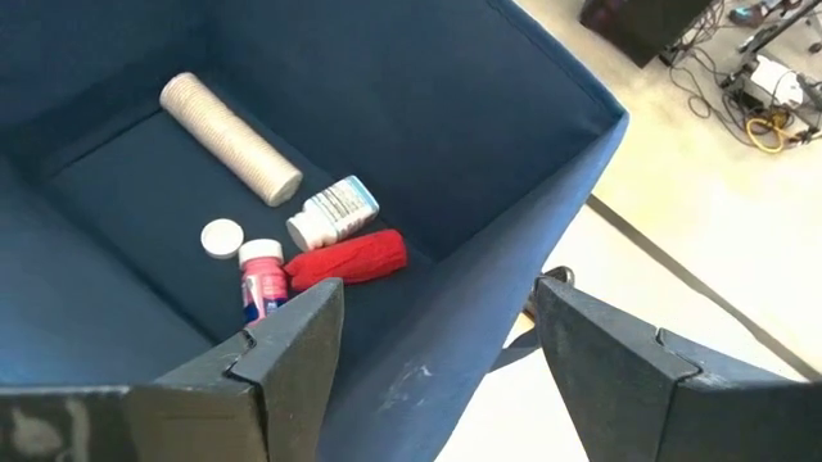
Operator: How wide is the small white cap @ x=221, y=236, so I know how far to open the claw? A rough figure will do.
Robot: About 4 cm
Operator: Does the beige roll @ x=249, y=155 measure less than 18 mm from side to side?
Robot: No
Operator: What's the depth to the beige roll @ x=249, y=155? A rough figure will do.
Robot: About 40 cm
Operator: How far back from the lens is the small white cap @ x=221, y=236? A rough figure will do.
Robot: About 38 cm
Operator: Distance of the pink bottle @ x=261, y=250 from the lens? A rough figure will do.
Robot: About 37 cm
